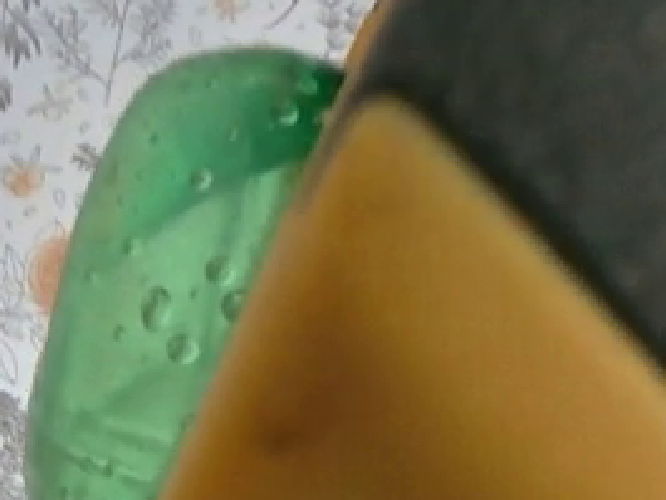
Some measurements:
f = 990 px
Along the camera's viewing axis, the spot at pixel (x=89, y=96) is 49 centimeters out.
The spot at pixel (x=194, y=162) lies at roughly 7 centimeters from the camera.
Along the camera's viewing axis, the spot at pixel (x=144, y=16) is 52 centimeters out.
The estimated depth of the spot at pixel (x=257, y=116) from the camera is 7 centimeters.
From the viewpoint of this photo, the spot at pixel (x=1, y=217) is 45 centimeters away.
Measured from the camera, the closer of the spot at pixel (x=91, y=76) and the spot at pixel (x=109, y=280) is the spot at pixel (x=109, y=280).
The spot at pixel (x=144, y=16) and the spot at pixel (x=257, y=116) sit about 48 centimeters from each other.
